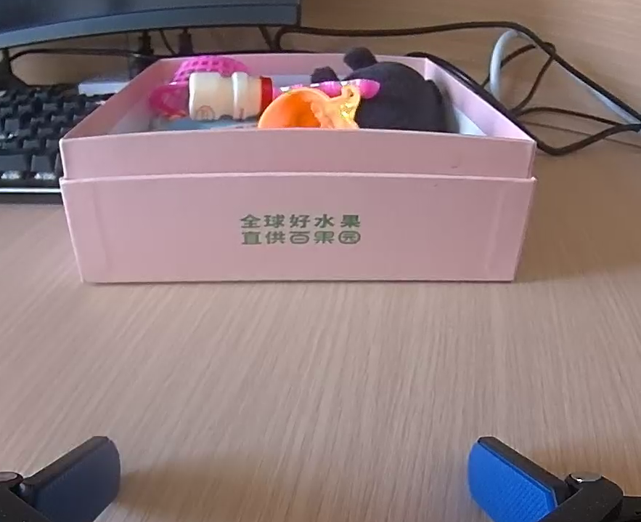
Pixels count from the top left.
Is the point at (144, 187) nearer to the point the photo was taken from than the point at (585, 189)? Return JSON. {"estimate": true}
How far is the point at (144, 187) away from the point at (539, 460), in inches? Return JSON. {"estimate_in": 6.9}
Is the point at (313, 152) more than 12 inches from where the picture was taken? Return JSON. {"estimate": false}
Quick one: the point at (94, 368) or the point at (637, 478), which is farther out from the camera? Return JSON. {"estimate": "point at (94, 368)"}
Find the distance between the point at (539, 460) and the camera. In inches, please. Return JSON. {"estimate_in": 6.0}
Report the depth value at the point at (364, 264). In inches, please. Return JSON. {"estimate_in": 9.1}
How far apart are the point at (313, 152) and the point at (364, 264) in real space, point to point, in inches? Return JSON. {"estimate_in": 2.1}
